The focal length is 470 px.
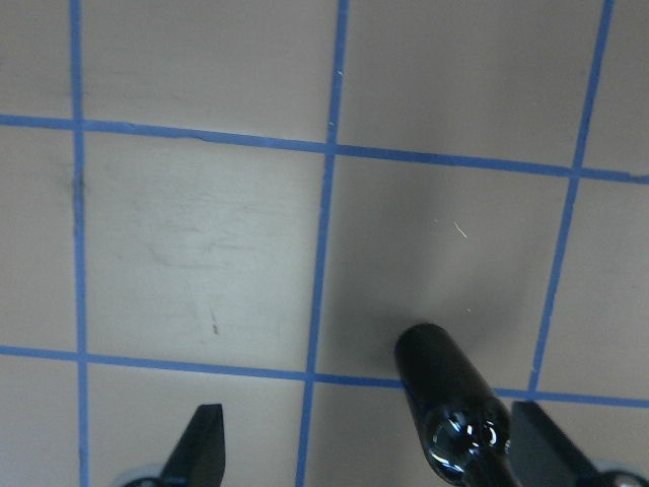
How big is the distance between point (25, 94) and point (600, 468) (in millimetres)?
717

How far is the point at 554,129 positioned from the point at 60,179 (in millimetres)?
480

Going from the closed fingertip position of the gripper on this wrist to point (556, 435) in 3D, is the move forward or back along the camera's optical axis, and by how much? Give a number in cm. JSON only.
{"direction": "back", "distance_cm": 3.9}

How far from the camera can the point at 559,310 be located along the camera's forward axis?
0.489m

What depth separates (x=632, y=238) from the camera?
1.554 feet

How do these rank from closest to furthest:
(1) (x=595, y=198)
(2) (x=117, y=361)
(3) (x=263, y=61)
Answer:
(3) (x=263, y=61) → (1) (x=595, y=198) → (2) (x=117, y=361)

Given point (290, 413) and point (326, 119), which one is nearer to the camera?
point (326, 119)

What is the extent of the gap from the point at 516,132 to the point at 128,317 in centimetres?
43.0

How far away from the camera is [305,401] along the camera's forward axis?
50.6cm

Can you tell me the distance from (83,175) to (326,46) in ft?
0.863

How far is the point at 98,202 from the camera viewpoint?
0.460 metres

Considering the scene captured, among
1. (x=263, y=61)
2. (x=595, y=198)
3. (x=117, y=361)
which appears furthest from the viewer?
(x=117, y=361)

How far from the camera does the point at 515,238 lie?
472mm

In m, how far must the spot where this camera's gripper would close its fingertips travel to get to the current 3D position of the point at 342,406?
0.367

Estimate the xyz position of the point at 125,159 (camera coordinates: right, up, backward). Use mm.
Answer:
(-196, 80, -452)

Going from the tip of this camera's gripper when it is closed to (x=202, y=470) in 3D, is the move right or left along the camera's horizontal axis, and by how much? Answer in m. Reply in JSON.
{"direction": "left", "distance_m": 0.045}

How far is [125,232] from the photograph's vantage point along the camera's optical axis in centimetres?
46.7

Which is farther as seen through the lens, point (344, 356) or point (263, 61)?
point (344, 356)

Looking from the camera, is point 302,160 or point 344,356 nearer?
point 302,160

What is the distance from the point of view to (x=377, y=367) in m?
0.500

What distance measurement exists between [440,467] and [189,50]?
40.9 cm

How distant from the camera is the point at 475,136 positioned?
0.451m

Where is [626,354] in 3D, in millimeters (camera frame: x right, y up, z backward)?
(317, -120, -500)

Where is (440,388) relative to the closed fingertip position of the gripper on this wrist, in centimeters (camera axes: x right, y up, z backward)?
(7.6, -5.6, -20.8)

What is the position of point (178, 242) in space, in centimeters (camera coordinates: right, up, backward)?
(-15.0, 0.0, -46.9)

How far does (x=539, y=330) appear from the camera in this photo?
0.493 m

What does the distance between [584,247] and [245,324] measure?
355mm
